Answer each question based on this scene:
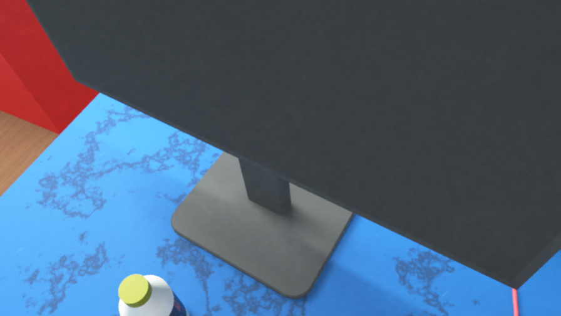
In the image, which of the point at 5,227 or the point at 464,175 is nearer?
the point at 464,175

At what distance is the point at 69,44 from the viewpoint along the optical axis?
1.753 ft

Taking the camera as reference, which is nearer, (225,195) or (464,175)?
(464,175)

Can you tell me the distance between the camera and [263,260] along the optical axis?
0.565m

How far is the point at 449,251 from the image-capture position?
1.369ft

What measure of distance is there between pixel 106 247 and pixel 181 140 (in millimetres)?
199

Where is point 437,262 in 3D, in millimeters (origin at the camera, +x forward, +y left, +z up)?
(557, -199, -132)

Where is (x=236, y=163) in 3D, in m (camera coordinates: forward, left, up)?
(0.657, 0.066, -0.009)

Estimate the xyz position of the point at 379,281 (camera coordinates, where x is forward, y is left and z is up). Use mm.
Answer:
(548, -123, -154)

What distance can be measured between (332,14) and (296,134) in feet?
0.479

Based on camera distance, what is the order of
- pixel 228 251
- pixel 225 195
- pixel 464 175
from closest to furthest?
pixel 464 175, pixel 228 251, pixel 225 195

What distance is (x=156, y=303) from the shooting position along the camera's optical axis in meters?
0.453

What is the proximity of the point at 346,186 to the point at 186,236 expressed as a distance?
0.261 m

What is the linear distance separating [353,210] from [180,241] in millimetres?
261

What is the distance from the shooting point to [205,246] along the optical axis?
582 millimetres

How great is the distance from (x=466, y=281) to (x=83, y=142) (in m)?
0.603

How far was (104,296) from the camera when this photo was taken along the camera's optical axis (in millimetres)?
561

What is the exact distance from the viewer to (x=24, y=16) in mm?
1511

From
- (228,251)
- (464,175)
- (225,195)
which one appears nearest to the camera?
(464,175)

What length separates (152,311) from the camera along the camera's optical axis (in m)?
0.450

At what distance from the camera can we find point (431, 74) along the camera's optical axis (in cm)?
27.7

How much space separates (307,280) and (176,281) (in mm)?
170
